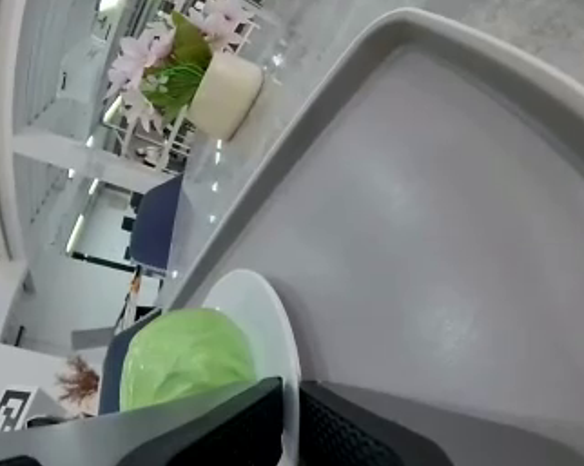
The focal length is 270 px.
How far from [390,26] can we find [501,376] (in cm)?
16.2

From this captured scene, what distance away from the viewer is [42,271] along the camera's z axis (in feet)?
13.881

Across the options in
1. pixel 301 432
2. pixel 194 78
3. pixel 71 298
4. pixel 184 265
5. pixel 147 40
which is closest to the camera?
pixel 301 432

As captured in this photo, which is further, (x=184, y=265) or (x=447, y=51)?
(x=184, y=265)

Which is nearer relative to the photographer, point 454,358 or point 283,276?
point 454,358

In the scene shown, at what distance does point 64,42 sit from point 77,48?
1.299 meters

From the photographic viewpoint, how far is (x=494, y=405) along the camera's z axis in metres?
0.064

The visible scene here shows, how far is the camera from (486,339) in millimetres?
74

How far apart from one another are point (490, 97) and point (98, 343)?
4.995 ft

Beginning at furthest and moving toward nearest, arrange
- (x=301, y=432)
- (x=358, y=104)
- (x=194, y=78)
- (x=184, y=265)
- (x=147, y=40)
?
1. (x=184, y=265)
2. (x=194, y=78)
3. (x=147, y=40)
4. (x=358, y=104)
5. (x=301, y=432)

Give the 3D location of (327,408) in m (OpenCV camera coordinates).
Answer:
(0.012, 0.058, 0.080)

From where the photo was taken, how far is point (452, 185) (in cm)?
10.2

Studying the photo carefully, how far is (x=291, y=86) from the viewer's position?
0.282 meters

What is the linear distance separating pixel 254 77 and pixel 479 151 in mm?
352

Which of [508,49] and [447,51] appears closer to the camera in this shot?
[508,49]

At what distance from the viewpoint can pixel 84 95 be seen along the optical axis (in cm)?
204.1

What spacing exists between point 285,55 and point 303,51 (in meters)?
0.063

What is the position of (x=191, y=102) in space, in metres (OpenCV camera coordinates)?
(-0.145, -0.191, 0.367)

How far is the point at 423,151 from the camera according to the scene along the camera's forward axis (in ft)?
0.379

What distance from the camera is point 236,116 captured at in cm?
38.8

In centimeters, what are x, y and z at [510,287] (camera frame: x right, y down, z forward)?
(7.0, 1.7, 7.4)

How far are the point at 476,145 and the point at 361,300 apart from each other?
0.083 meters

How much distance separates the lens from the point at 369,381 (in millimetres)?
105
